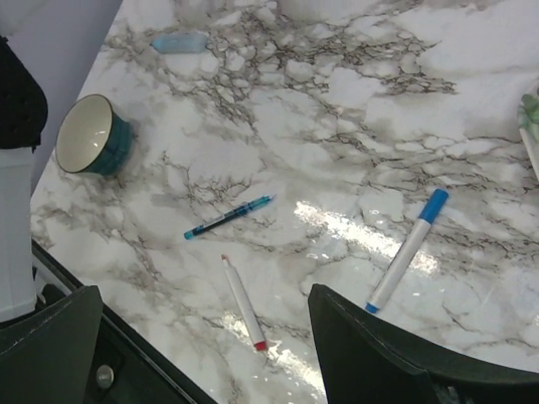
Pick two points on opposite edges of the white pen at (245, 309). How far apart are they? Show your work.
True span ≈ 11.0 cm
Endpoints: (225, 256), (262, 350)
Span in pixels = √((262 - 225)² + (350 - 256)²) = 101 px
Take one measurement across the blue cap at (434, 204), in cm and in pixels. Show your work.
True span ≈ 3.0 cm
Endpoints: (425, 220), (443, 190)
Span in pixels = √((443 - 425)² + (220 - 190)²) = 35 px
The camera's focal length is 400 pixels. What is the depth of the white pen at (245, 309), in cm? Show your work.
Distance from the camera = focal length × true span / span in pixels = 400 × 11.0 / 101 = 43.6 cm
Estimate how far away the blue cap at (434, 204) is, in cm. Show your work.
Distance from the camera = focal length × true span / span in pixels = 400 × 3.0 / 35 = 34.3 cm
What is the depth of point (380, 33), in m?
0.40
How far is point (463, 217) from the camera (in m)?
0.33
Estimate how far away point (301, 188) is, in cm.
41.7
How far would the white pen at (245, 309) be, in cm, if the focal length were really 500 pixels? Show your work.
Distance from the camera = focal length × true span / span in pixels = 500 × 11.0 / 101 = 54.5 cm
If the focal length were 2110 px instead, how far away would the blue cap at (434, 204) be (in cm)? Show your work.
Distance from the camera = focal length × true span / span in pixels = 2110 × 3.0 / 35 = 180.9 cm
